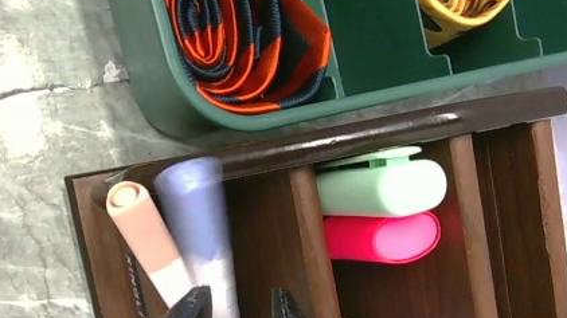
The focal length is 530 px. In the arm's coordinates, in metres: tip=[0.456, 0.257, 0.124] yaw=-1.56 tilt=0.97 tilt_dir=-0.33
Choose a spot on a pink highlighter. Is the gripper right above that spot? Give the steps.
Pink highlighter: pixel (388, 240)
Going straight down, the gripper lands at: (146, 276)
Offset right in the picture ≈ 0.042 m
Offset up in the picture ≈ 0.017 m
Picture right, in the arm's axes = (cos(yaw), sin(yaw)) = (cos(-1.56), sin(-1.56)) = (0.011, -1.000)
Picture up, in the arm's axes = (-sin(yaw), cos(yaw)) = (1.000, 0.011)
Move = offset right × picture right + offset up × picture up = 0.042 × (0.011, -1.000) + 0.017 × (1.000, 0.011) = (0.017, -0.042) m
New position = tip + move = (0.456, 0.257) + (0.017, -0.042) = (0.473, 0.215) m
Distance to move = √(0.017² + (-0.042)²) = 0.045 m
Lined up (within 0.02 m)? 0.045 ≥ 0.02, so no
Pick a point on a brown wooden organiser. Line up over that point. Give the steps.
Brown wooden organiser: pixel (464, 314)
Going straight down, the gripper lands at: (146, 276)
Offset right in the picture ≈ 0.069 m
Offset up in the picture ≈ -0.007 m
Picture right, in the arm's axes = (cos(yaw), sin(yaw)) = (cos(-1.56), sin(-1.56)) = (0.011, -1.000)
Picture up, in the arm's axes = (-sin(yaw), cos(yaw)) = (1.000, 0.011)
Move = offset right × picture right + offset up × picture up = 0.069 × (0.011, -1.000) + (-0.007) × (1.000, 0.011) = (-0.006, -0.069) m
New position = tip + move = (0.456, 0.257) + (-0.006, -0.069) = (0.450, 0.188) m
Distance to move = √((-0.006)² + (-0.069)²) = 0.069 m
Lined up to begin with (within 0.02 m)? 0.069 ≥ 0.02, so no
